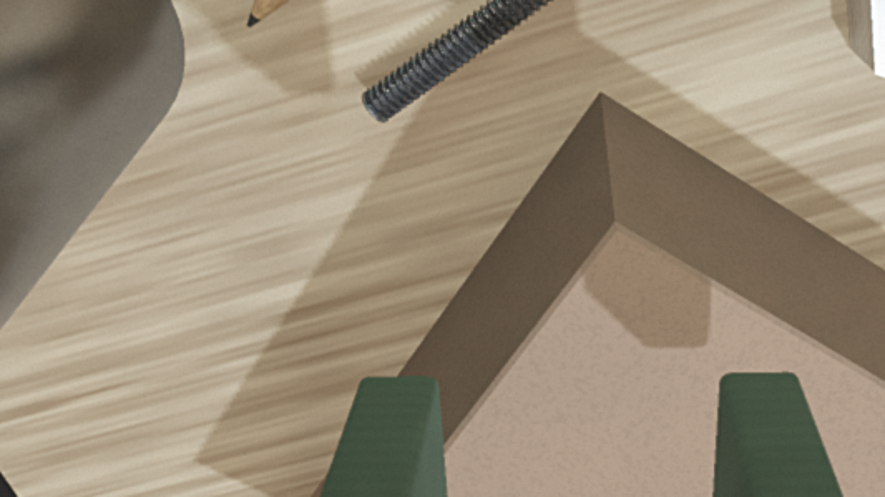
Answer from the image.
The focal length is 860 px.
Is the TCP nearer the bolt or the box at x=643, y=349? box
how far is the hand from the point at x=377, y=333 at the finger tips
Give it in cm. Just the number. 10.4
